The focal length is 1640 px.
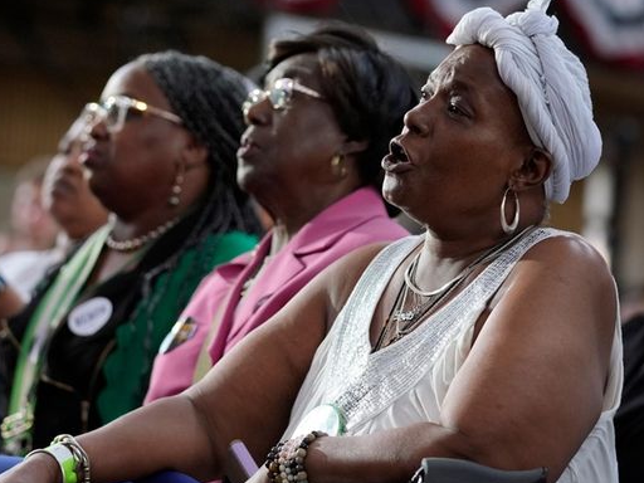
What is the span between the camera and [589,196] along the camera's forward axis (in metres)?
18.4

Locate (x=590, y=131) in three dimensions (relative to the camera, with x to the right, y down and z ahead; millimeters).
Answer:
(503, -206, 3082)

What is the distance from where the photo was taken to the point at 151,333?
14.5ft

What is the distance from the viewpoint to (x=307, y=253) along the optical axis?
12.9 ft

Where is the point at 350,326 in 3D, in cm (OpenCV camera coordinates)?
(5, 16, 313)

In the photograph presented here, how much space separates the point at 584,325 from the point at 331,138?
1.45m

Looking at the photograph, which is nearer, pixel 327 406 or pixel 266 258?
pixel 327 406

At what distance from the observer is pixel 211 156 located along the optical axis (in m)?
4.73

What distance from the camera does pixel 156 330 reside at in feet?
14.5

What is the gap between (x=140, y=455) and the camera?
9.78 feet

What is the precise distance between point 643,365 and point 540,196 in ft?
5.69

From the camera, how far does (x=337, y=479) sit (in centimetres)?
273

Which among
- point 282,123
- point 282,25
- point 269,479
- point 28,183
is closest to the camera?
point 269,479

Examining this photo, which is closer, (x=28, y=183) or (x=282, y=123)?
(x=282, y=123)

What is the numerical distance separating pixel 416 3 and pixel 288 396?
10890mm

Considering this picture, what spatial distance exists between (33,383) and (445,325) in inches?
77.5

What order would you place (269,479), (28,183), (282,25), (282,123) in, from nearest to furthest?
(269,479) → (282,123) → (28,183) → (282,25)

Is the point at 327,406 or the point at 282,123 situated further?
the point at 282,123

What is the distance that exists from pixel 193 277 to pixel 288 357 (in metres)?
1.37

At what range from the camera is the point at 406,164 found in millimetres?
3084

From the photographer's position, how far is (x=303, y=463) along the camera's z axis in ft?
9.06

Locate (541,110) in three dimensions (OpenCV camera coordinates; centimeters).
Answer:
(40, -24, 301)

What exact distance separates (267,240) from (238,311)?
364mm
